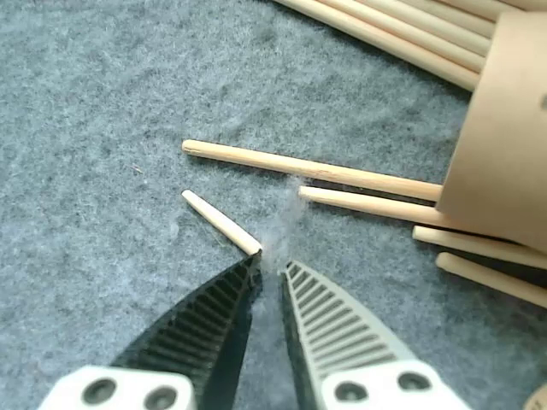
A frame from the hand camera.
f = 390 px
The spot at x=199, y=134 sits 151 mm from the camera.
From the viewpoint of this photo, the spot at x=421, y=256 is 132 mm away.
In this image, the depth of the spot at x=319, y=325 is roughly 96 mm.
In this image, the depth of the spot at x=266, y=344 is roughly 139 mm.
